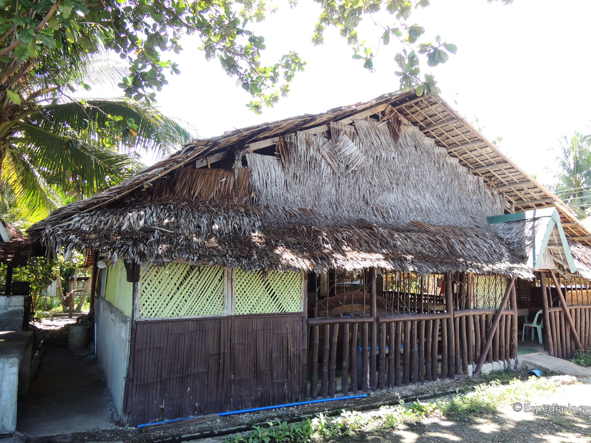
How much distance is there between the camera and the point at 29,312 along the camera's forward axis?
31.6 feet

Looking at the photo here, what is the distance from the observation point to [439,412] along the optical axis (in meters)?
5.36

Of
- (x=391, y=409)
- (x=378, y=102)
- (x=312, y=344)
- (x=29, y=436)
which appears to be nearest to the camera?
(x=29, y=436)

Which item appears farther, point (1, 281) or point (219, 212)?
point (1, 281)

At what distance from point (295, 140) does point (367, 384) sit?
4592 mm

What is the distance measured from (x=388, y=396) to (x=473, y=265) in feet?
9.63

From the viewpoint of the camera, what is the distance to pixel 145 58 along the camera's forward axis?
5.21m

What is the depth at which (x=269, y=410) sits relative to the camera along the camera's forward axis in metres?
5.37

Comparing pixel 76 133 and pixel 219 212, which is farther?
pixel 76 133

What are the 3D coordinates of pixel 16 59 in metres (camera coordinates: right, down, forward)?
(-3.41, -1.98, 4.39)

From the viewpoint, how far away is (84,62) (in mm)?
7598

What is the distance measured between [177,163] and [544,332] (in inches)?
362

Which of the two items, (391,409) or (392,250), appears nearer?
(391,409)

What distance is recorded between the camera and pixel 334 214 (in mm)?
6855

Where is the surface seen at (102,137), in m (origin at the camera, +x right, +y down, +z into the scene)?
(-4.11, -1.78, 7.64)

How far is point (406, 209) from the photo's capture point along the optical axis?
25.7 feet

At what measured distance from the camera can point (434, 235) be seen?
23.9 feet

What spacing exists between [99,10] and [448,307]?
779cm

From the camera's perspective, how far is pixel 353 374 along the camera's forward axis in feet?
20.4

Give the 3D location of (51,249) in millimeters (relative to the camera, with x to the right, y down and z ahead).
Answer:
(-2903, 340, 4289)

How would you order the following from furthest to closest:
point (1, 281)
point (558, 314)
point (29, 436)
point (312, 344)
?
point (1, 281), point (558, 314), point (312, 344), point (29, 436)

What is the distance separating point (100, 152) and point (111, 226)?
364 cm

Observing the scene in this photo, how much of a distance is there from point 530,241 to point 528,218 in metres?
0.68
